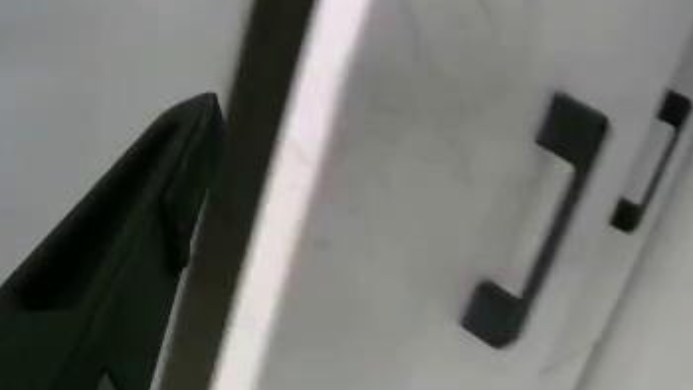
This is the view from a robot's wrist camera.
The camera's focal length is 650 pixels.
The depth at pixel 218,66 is 185 mm.
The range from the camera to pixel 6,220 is 172 mm.
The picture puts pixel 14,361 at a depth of 75 mm.
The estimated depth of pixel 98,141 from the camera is 176 mm.
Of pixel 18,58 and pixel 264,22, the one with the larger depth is pixel 264,22.
